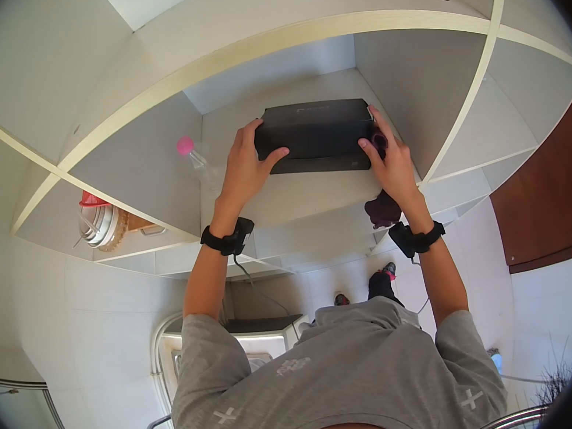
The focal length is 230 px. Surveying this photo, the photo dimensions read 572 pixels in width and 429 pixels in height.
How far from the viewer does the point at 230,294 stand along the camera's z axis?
4.912 ft

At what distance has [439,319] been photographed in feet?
1.067

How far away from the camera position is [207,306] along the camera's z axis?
361 mm

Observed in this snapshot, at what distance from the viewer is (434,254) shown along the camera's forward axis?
0.317 meters

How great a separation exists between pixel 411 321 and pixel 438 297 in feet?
0.776

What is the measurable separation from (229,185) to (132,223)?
0.369 meters

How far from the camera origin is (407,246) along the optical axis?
378 mm

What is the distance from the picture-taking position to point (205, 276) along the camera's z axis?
354mm

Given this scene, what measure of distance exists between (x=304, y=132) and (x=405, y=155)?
0.565 feet

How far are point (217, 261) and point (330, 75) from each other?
0.525 m

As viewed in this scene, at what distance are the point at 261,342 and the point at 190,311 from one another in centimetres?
45.3

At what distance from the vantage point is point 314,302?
1.431m

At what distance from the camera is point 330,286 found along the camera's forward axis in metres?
1.458

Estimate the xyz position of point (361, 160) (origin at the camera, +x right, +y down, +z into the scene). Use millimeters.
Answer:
(139, -98, 390)

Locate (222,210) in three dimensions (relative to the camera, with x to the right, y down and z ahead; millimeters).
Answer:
(-100, -6, 349)

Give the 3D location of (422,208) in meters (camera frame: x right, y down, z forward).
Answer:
(0.223, -0.008, 0.322)

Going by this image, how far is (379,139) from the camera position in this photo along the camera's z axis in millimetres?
316
